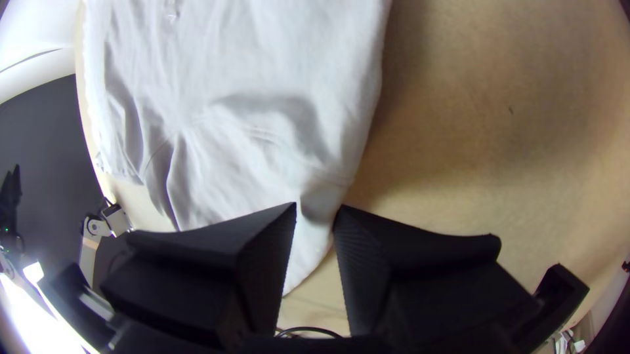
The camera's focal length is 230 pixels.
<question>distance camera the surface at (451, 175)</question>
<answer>9.5 cm</answer>
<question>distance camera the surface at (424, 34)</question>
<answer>7.9 cm</answer>
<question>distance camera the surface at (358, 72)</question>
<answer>8.6 cm</answer>
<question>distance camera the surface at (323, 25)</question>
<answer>8.7 cm</answer>
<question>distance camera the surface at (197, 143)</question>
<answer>14.7 cm</answer>
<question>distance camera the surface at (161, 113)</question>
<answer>16.7 cm</answer>
